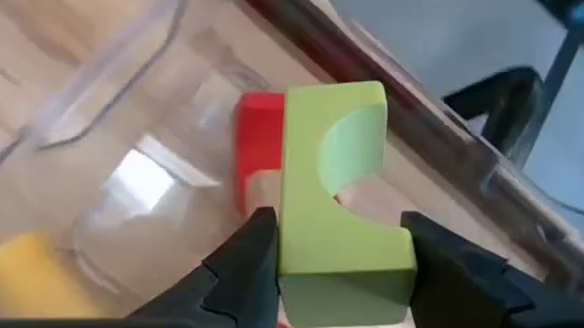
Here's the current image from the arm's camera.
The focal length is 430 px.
Could you check which is nearer to the camera, pixel [572, 266] or pixel [135, 271]?
pixel [135, 271]
From the camera, how far is pixel [551, 162] (centimetres)?
150.0
Tell me the distance from the camera to pixel [104, 32]. Measure in centimetres.
24.4
